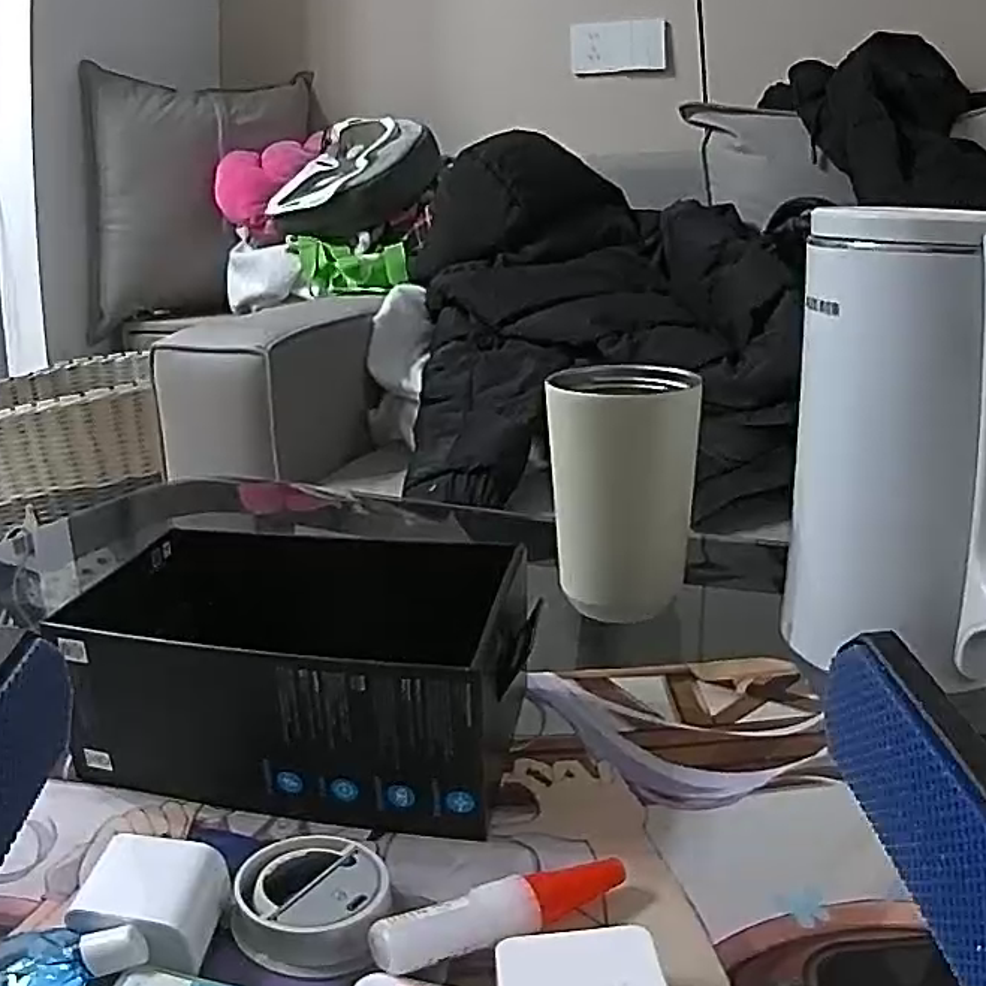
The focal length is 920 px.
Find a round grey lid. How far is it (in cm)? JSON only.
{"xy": [307, 895], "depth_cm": 25.4}
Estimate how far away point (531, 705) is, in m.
0.395
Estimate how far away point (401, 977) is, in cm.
22.9
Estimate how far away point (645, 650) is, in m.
0.449
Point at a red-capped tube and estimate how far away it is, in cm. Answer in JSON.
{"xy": [494, 908], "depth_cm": 24.1}
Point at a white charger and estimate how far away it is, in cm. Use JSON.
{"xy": [145, 895], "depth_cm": 23.8}
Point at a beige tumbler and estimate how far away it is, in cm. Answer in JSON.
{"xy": [618, 491], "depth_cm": 46.1}
